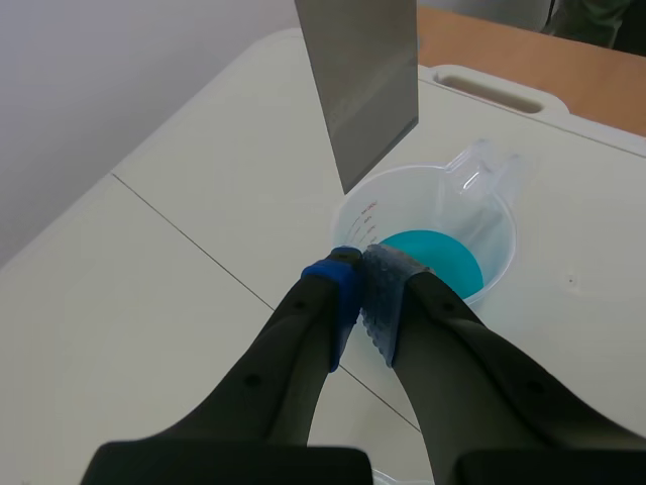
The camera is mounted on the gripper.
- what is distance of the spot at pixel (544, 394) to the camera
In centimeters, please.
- Around 6.6 cm.
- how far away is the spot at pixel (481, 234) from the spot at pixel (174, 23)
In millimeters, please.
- Estimated: 496 mm.
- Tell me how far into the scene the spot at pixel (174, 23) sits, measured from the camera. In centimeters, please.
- Around 51.6 cm.
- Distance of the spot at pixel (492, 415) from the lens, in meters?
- Estimated at 0.069 m.
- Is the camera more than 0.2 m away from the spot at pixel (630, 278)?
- Yes.
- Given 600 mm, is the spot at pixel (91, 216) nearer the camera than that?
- Yes.
